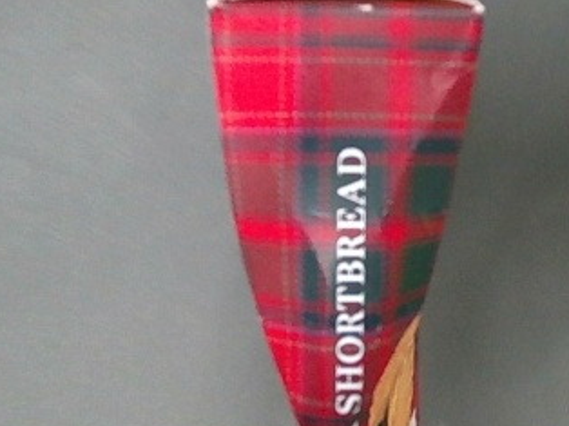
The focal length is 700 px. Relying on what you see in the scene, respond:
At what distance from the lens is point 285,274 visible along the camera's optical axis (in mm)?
119

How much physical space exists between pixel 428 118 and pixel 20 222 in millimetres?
201

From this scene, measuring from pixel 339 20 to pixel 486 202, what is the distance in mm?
183

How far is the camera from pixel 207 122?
265mm

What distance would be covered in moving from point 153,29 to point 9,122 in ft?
0.197

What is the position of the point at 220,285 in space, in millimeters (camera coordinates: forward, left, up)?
(279, 24, -28)

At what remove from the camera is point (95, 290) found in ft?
0.915

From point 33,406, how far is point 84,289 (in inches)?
2.07

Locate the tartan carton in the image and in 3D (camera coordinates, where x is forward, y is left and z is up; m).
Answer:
[348, 234], at (0.114, -0.011, -0.004)

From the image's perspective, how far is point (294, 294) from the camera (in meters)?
0.119

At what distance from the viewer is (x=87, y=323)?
0.924ft

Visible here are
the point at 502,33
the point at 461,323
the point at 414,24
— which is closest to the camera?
the point at 414,24

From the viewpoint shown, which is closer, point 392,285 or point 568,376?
point 392,285

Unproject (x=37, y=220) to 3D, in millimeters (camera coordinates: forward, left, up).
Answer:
(272, 89, -3)

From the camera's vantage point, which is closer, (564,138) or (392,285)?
(392,285)

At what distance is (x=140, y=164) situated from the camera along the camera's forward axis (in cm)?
26.8

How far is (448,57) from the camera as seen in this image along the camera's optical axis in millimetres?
109

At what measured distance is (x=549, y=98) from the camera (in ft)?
0.869
